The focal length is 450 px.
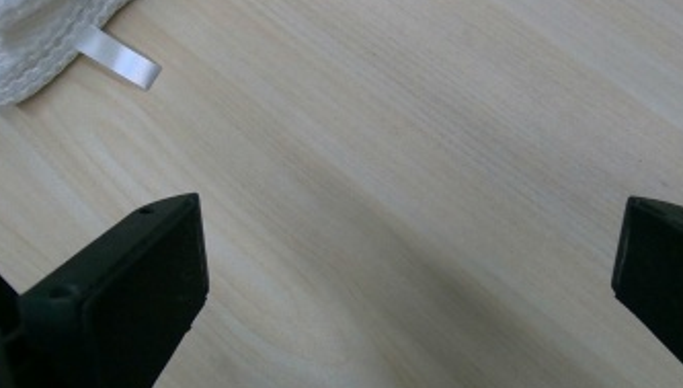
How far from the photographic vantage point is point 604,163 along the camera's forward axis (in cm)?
14.0

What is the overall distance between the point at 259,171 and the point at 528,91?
9.7cm

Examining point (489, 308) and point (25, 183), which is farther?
point (25, 183)

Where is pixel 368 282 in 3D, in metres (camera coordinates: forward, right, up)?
(0.148, 0.009, -0.029)

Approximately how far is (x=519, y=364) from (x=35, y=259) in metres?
0.174

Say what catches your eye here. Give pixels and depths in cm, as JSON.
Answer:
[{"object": "small white ribbon tag", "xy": [119, 54], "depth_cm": 17.2}]

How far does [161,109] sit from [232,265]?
64mm

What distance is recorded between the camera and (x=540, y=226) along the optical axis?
0.141m

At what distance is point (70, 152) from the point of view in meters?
0.174

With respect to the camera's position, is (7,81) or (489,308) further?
(7,81)

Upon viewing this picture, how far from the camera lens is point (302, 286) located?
0.498 ft

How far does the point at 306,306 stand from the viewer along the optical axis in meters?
0.151

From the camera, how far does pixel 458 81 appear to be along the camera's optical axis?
0.152 m

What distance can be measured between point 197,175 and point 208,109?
2.4 cm

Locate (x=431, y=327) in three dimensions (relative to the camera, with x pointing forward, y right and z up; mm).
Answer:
(143, 29, -43)

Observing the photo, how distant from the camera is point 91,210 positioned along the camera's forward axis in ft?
0.556

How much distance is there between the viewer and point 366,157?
6.06 inches
